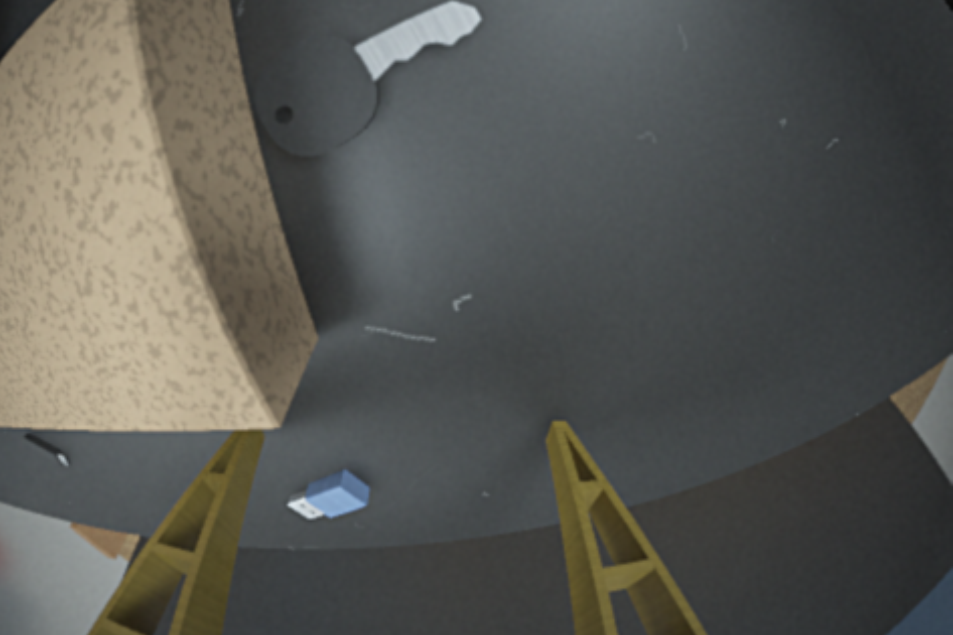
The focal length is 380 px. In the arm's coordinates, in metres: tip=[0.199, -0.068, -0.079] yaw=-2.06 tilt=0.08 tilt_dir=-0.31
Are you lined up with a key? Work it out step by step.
Key: at (345, 79)
Where the gripper would land: (401, 428)
Offset right in the picture ≈ -0.006 m
Offset up in the picture ≈ 0.094 m
Picture right, in the arm's axes = (cos(yaw), sin(yaw)) = (cos(-2.06), sin(-2.06)) = (-0.470, -0.883)
Picture up, in the arm's axes = (-sin(yaw), cos(yaw)) = (0.883, -0.470)
Move = offset right × picture right + offset up × picture up = -0.006 × (-0.470, -0.883) + 0.094 × (0.883, -0.470) = (0.086, -0.039) m
Target = tip + move = (0.199, -0.068) + (0.086, -0.039) = (0.285, -0.107) m
Length of the move = √(0.086² + (-0.039)²) = 0.094 m
Lined up (within 0.02 m)? 0.094 ≥ 0.02, so no
